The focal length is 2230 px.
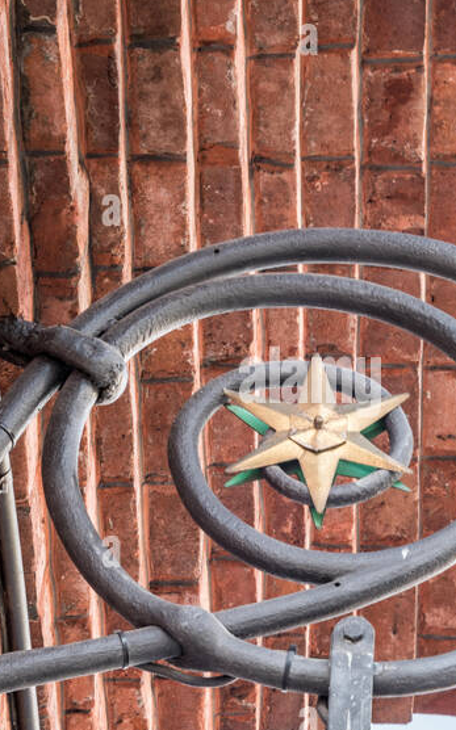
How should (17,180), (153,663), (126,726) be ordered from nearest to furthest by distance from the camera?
1. (153,663)
2. (17,180)
3. (126,726)

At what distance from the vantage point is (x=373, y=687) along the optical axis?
2337 mm

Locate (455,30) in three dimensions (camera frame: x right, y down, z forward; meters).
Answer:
(0.38, -0.56, 3.74)

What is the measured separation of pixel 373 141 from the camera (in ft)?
12.4

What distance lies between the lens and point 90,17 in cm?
332

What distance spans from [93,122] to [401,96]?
61 cm

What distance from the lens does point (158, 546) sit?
12.3ft

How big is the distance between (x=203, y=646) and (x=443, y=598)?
1.76 metres

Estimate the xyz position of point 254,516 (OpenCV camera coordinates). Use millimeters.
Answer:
(45, 261, 3816)

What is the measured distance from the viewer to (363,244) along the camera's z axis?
8.95 ft

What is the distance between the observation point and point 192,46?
3.50 metres

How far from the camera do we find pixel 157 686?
3.88m

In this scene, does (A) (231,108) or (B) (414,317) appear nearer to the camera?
(B) (414,317)

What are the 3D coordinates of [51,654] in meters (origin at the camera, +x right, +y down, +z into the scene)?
(-0.19, 0.31, 2.40)

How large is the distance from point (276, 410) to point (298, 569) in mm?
239

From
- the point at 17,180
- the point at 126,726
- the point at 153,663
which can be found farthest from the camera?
the point at 126,726

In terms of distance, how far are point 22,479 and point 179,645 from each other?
3.50 feet

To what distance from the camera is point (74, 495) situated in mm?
2479

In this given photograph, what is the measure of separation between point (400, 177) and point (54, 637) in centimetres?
97

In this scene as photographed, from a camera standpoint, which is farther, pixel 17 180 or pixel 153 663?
pixel 17 180

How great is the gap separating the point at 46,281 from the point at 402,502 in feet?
3.13

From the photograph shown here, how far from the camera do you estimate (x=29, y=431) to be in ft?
11.5

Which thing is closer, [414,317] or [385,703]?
[414,317]
